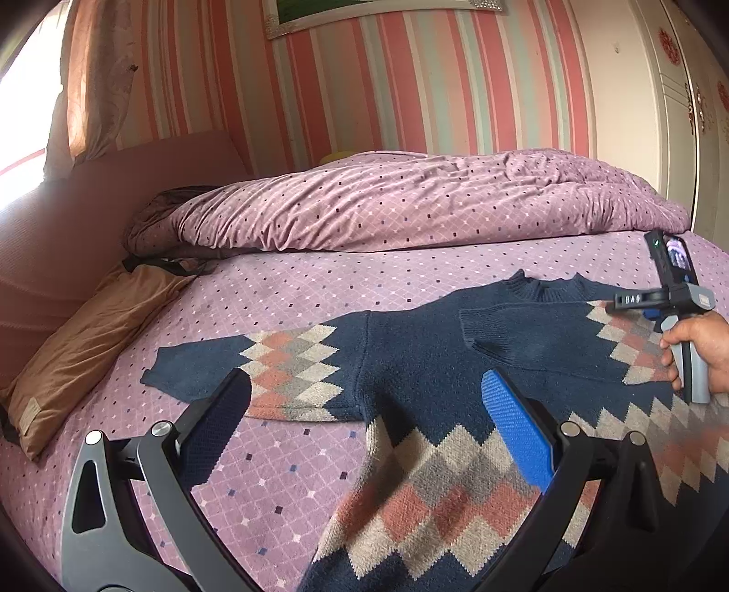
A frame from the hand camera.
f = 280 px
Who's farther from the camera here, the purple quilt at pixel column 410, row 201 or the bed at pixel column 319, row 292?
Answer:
The purple quilt
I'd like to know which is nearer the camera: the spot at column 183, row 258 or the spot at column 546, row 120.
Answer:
The spot at column 183, row 258
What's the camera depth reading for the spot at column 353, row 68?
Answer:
117.1 centimetres
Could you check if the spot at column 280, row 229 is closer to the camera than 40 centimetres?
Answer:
No
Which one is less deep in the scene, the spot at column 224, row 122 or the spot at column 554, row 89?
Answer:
The spot at column 554, row 89
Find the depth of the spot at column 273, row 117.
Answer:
136.7 centimetres
